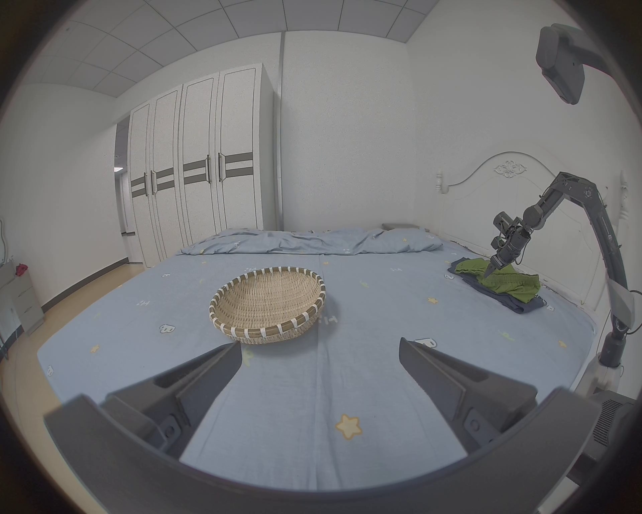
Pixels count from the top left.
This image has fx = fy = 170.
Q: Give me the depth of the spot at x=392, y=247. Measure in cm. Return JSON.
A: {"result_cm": 92.0}
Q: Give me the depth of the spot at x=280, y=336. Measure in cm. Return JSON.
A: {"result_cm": 28.6}
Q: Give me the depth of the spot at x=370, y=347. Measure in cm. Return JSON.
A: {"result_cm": 32.1}
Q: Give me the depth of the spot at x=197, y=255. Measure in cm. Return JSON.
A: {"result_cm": 87.8}
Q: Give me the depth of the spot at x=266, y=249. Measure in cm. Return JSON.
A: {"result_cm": 89.7}
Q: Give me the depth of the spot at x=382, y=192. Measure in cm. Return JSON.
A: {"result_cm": 182.3}
